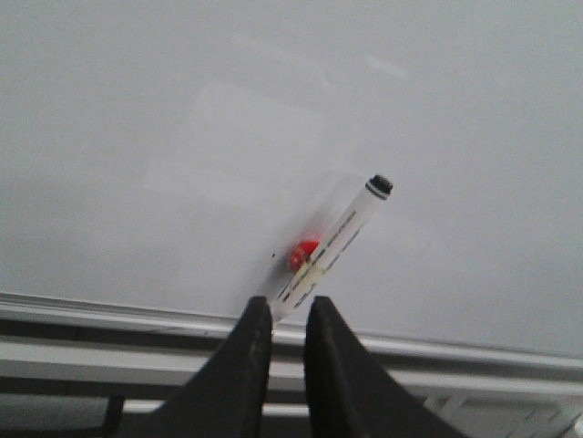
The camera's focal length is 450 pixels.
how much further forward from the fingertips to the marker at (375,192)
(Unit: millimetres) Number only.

140

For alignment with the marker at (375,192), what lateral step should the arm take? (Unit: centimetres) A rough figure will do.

5 to the right

